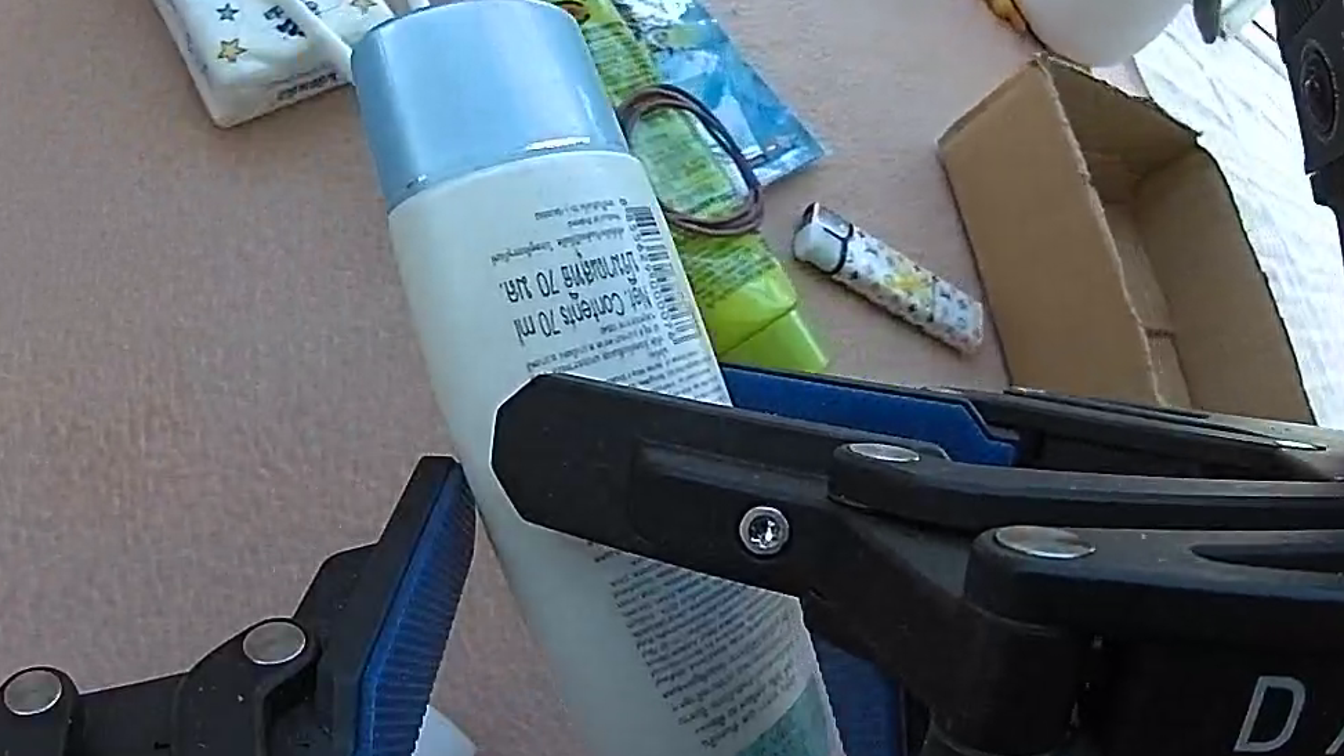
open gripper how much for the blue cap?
0.036 m.
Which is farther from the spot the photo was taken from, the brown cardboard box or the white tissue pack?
The brown cardboard box.
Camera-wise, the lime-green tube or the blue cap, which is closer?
The blue cap.
